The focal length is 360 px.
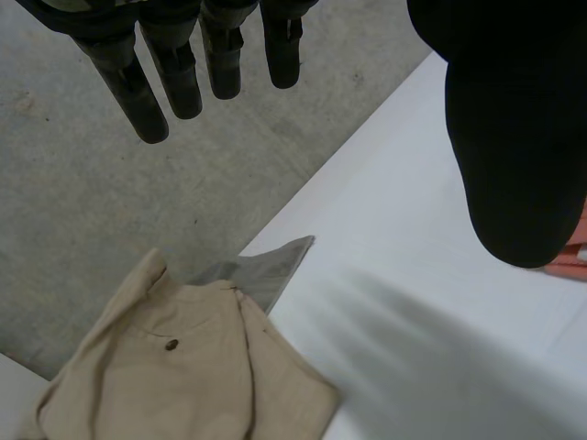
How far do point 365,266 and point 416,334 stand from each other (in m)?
0.108

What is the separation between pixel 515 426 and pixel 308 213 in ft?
1.376

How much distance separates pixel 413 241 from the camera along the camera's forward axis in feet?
1.060

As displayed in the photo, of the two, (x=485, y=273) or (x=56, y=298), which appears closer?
(x=485, y=273)

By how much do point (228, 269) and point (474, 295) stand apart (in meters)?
0.429

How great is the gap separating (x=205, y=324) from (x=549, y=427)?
34.3 centimetres

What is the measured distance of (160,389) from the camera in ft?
1.122

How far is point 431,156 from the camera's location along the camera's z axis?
1.356 feet

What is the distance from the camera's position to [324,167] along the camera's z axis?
2.270 feet

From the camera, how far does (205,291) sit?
49.3 centimetres

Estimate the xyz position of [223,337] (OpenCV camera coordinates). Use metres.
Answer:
(-0.077, 0.124, 0.387)

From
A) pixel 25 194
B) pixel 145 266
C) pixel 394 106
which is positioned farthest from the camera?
pixel 394 106

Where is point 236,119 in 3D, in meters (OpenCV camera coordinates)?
(-0.105, -0.186, 0.646)

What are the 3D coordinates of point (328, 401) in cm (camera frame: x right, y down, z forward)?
(2.4, 12.4, 24.7)

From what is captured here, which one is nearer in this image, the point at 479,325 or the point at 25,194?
the point at 479,325

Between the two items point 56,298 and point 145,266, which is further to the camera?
point 56,298

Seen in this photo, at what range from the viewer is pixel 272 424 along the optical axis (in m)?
0.268

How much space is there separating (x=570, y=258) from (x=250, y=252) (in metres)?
0.495

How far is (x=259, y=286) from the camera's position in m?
0.468

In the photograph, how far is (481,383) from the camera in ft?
0.638

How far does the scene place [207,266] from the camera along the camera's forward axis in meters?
0.668

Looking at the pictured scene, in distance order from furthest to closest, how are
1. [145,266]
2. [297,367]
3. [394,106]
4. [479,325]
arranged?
[394,106]
[145,266]
[297,367]
[479,325]

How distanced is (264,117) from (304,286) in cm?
37.8
